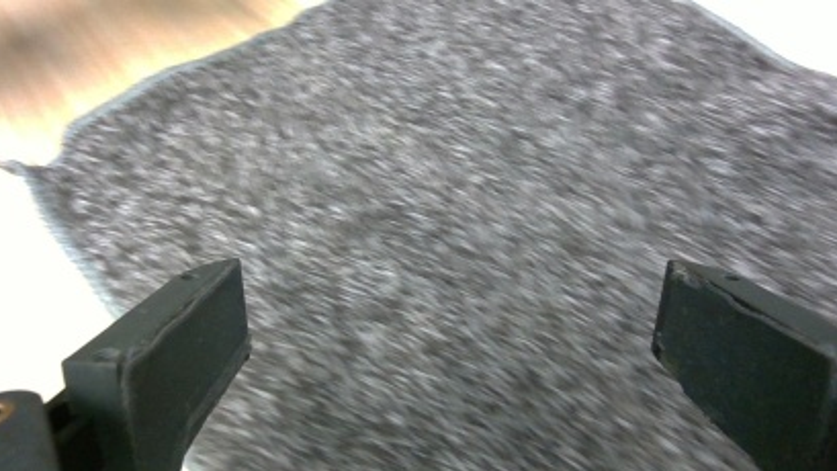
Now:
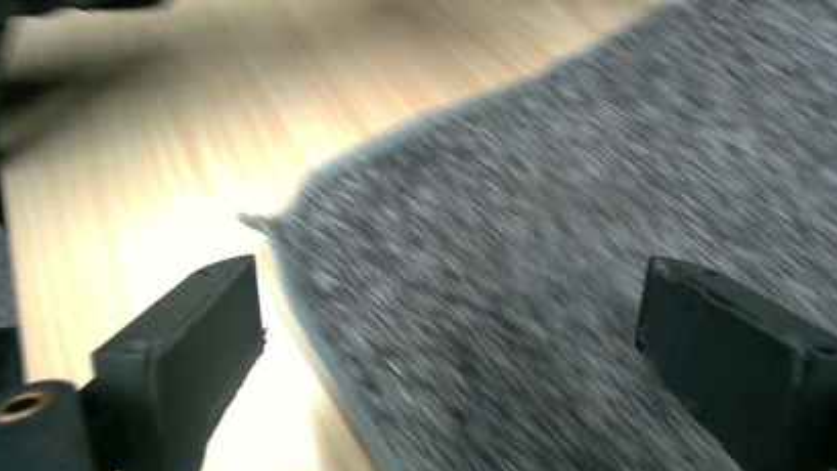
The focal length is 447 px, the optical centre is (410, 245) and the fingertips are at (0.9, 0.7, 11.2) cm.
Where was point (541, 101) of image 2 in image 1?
[281, 44]
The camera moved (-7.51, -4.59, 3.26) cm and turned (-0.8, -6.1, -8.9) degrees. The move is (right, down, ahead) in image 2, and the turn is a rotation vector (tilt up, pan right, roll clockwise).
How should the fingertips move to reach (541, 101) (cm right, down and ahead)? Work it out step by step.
Same point in image 1: (281, 44)
Lens distortion: small
With the camera's turn undone = (281, 44) rotated by (0.8, 6.1, 8.9) degrees = (363, 27)
Parallax in x = 363 - 541 = -178 px
Pixels from centre = 363 - 410 = -47 px
Depth = (focal length * move right - pixels from centre * move ahead) / parallax = (447 * (-7.51) - (-47) * 3.26) / (-178) = (-3356.97 - (-153.22)) / (-178) = -3203.75 / (-178) = 18.0 cm
Right of the camera = (x - centre x) * depth / focal length = (541 - 410) * 18.0 / 447 = 5.3 cm
Down from the camera = (y - centre y) * depth / focal length = (101 - 245) * 18.0 / 447 = -5.8 cm
From the fingertips = (right, down, depth) - fingertips = (5.3, -5.8, 18.0) - (0.9, 0.7, 11.2) = (4.4, -6.5, 6.8) cm
Between the fingers? no
